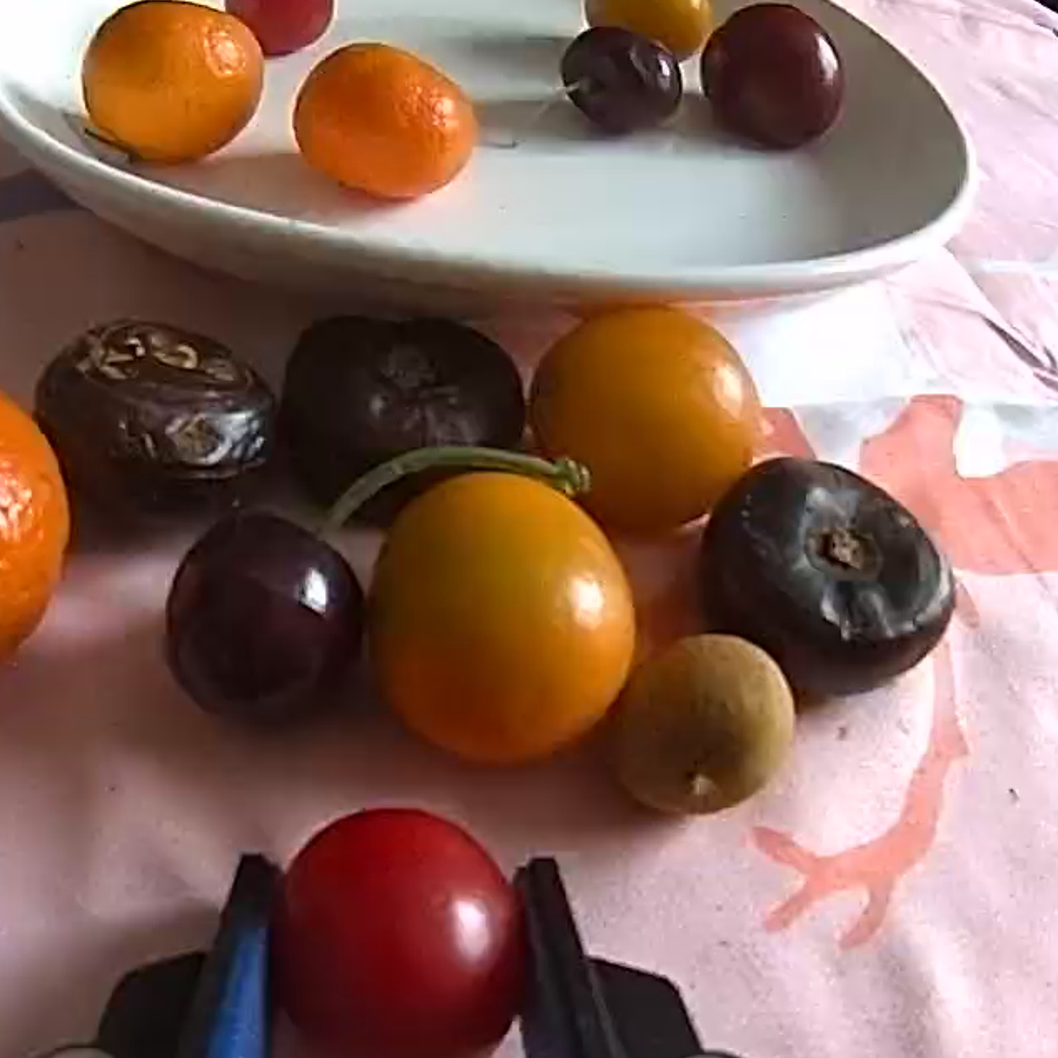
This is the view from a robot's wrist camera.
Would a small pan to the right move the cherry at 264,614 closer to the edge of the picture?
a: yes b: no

a

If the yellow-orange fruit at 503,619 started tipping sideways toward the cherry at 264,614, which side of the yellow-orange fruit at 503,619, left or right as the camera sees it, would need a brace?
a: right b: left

b

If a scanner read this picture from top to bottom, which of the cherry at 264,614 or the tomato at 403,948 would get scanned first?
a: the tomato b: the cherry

b

